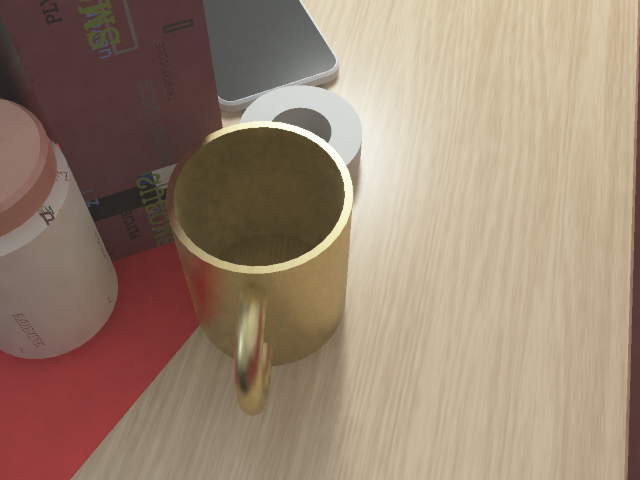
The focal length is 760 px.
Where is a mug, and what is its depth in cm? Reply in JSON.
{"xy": [263, 221], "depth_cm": 36.0}
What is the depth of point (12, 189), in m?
0.254
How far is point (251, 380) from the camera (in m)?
0.267
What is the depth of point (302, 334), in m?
0.317
